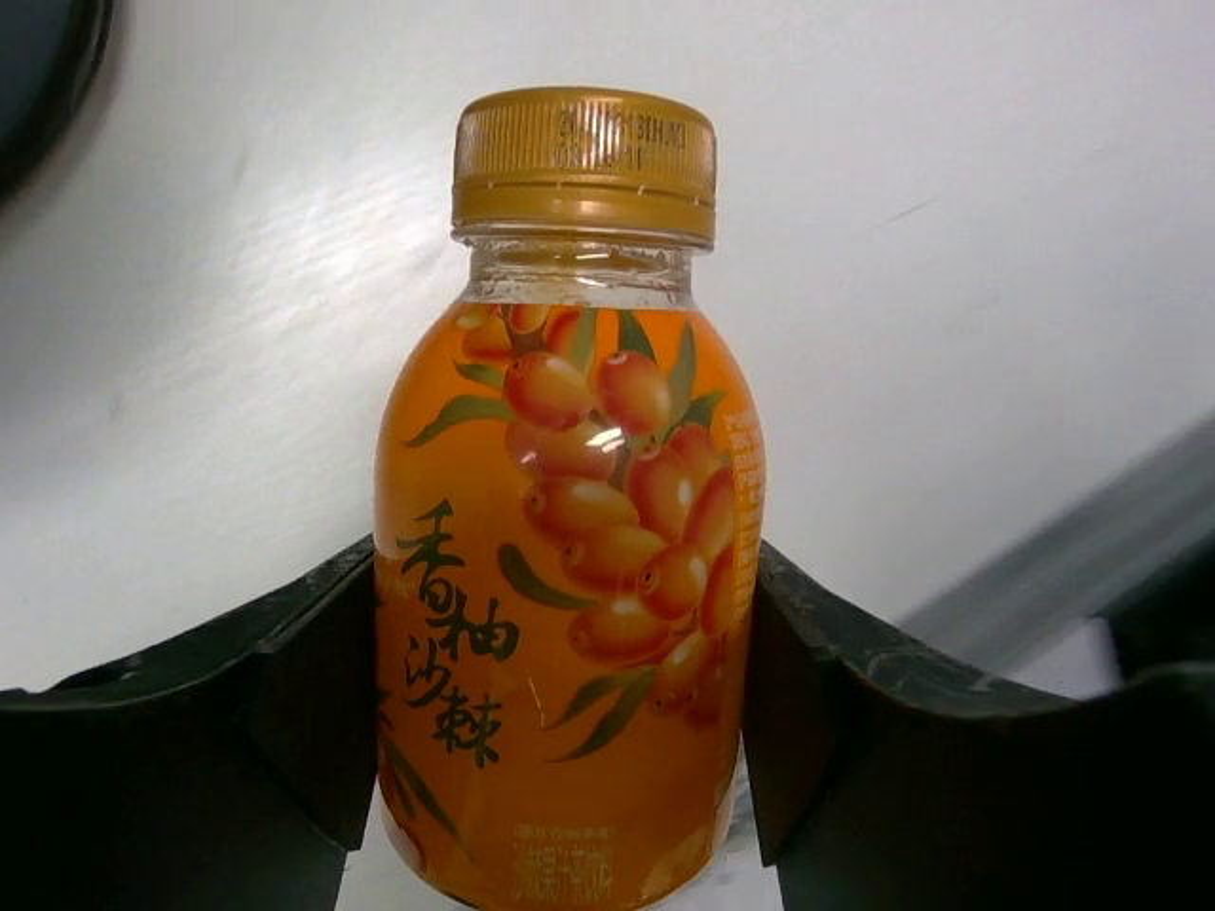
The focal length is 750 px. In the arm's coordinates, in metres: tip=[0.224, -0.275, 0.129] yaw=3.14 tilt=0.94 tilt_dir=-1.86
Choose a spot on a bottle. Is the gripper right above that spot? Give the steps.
Bottle: pixel (572, 454)
Spot straight below the gripper: (566, 546)
Offset right in the image ≈ -0.016 m
Offset up in the image ≈ 0.018 m
Image right, in the arm's axes = (cos(yaw), sin(yaw)) = (cos(3.14), sin(3.14)) = (-1.000, 0.002)
Image up, in the arm's axes = (-sin(yaw), cos(yaw)) = (-0.002, -1.000)
Move = offset right × image right + offset up × image up = -0.016 × (-1.000, 0.002) + 0.018 × (-0.002, -1.000) = (0.016, -0.018) m
Goal = tip + move = (0.224, -0.275) + (0.016, -0.018) = (0.240, -0.293) m
Length of the move = √(0.016² + (-0.018)²) = 0.024 m
Lined up (within 0.02 m)? 0.024 ≥ 0.02, so no
